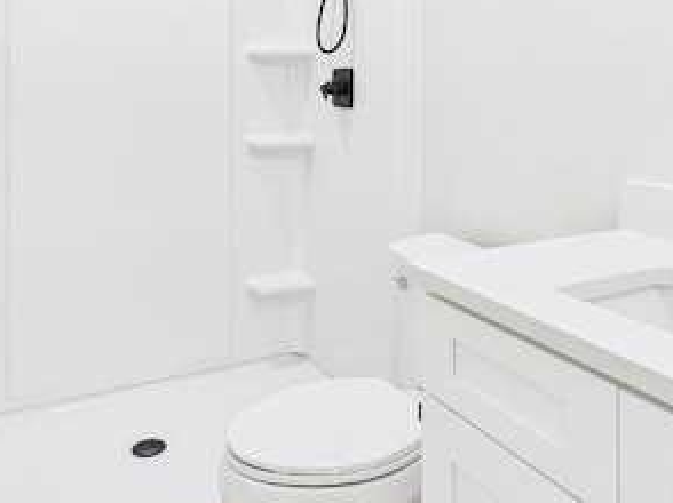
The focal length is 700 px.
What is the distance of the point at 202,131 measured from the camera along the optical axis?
8.49ft

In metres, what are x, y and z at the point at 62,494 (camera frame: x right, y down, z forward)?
(-0.78, 0.68, 2.03)

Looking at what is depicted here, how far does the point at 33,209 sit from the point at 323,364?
3.91 ft

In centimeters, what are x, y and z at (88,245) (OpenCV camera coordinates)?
(-88, -3, 247)

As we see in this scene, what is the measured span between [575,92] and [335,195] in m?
1.12

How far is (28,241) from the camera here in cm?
237

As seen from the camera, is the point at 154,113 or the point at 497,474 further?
the point at 154,113

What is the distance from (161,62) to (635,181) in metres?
1.72

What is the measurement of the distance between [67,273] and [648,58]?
1.95 m

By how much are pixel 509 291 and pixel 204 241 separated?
182cm

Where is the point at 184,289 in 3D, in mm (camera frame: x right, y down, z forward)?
(-577, 133, 2650)

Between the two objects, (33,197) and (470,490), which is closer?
(470,490)

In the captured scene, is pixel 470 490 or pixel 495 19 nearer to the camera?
pixel 470 490

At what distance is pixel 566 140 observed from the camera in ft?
5.21

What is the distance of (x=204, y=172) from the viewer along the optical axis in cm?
262

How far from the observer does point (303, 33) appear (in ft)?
8.61

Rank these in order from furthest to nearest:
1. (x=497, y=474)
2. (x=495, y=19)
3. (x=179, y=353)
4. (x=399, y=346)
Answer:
(x=179, y=353), (x=399, y=346), (x=495, y=19), (x=497, y=474)

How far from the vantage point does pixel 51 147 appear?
2.36 m

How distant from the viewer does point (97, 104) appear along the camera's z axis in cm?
241

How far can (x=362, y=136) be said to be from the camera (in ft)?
7.60

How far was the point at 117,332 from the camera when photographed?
2555mm

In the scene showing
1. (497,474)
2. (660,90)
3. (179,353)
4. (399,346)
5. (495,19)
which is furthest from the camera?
(179,353)

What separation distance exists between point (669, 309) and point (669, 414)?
475mm
